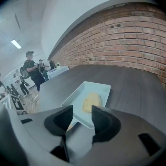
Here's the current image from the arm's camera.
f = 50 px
Ranking the pan seen at (x=100, y=90) and the soft-looking sponge seen at (x=91, y=101) by depth, the farther comes out as the pan.
From the viewpoint of this photo, pixel (x=47, y=103) is 255 mm away.
The depth of pixel (x=50, y=80) minus the depth of pixel (x=98, y=43) comes out to 124 mm.
